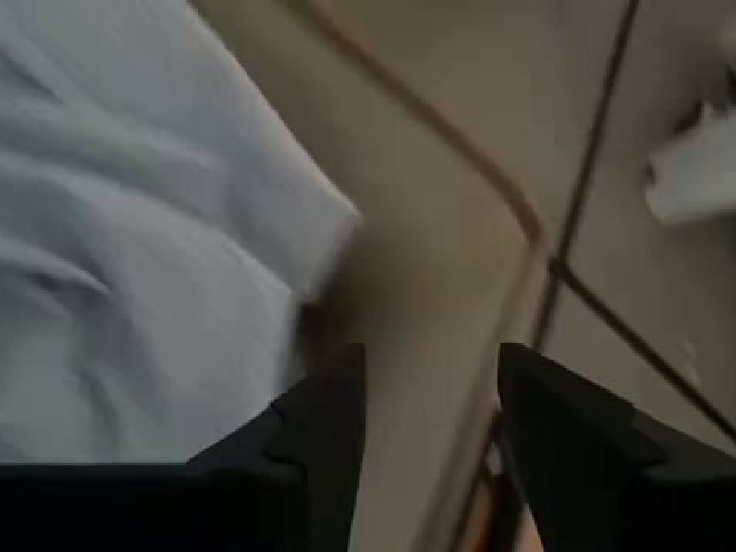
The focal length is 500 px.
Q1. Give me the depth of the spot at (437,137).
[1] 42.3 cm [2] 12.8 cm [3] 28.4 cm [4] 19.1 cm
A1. [4] 19.1 cm

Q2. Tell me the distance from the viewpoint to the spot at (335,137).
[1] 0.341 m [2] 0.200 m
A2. [2] 0.200 m

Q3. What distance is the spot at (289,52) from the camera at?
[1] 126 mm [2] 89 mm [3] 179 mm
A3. [3] 179 mm

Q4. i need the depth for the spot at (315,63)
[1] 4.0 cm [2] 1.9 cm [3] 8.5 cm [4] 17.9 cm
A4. [4] 17.9 cm

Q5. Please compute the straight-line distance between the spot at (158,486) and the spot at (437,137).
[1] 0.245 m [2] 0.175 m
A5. [2] 0.175 m

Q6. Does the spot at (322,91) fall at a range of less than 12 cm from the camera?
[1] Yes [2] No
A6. [2] No

